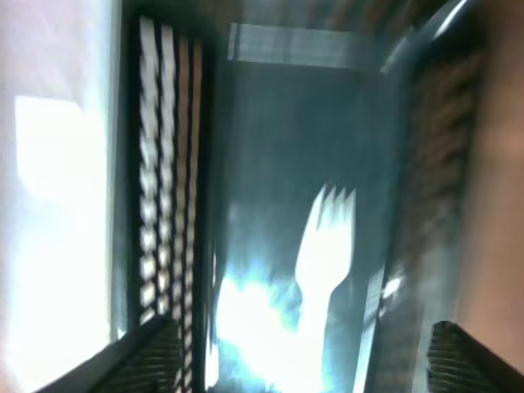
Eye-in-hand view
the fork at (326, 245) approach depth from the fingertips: 13.3 centimeters
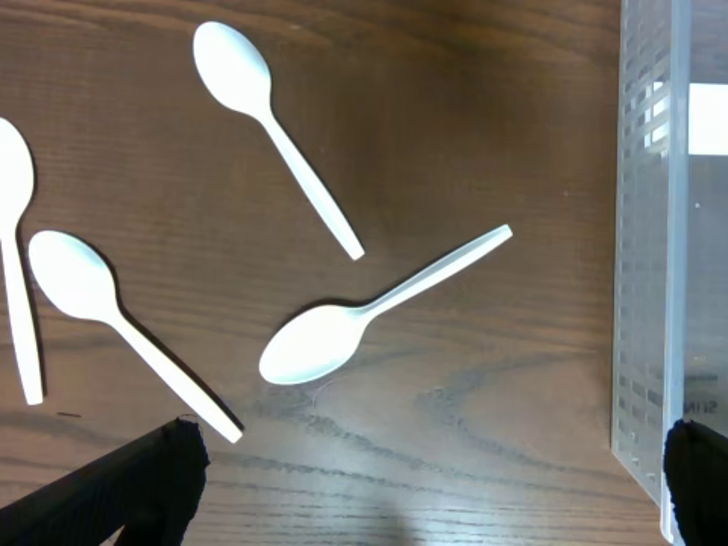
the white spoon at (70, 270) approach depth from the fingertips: 18.7 centimeters
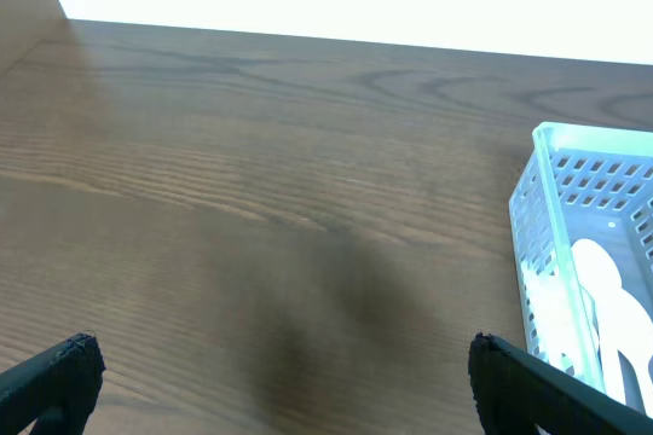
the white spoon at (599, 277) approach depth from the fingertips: 20.5 centimeters
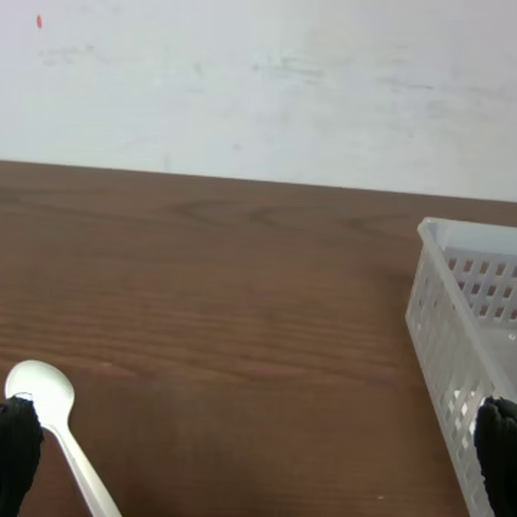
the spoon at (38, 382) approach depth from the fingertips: 16.4 centimeters
